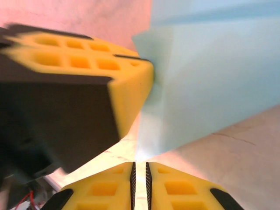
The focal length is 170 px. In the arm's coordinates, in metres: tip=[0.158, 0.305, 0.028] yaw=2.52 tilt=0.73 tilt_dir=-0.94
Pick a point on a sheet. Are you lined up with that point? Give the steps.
Sheet: at (210, 78)
Spot straight below the gripper: (163, 153)
Offset right in the picture ≈ 0.025 m
Offset up in the picture ≈ 0.049 m
Picture right, in the arm's axes = (cos(yaw), sin(yaw)) = (cos(2.52), sin(2.52)) = (-0.813, 0.582)
Picture up, in the arm's axes = (-sin(yaw), cos(yaw)) = (-0.582, -0.813)
Move = offset right × picture right + offset up × picture up = 0.025 × (-0.813, 0.582) + 0.049 × (-0.582, -0.813) = (-0.049, -0.025) m
Target = tip + move = (0.158, 0.305) + (-0.049, -0.025) = (0.109, 0.280) m
Distance to move = √((-0.049)² + (-0.025)²) = 0.055 m
Lined up (within 0.02 m)? 0.055 ≥ 0.02, so no
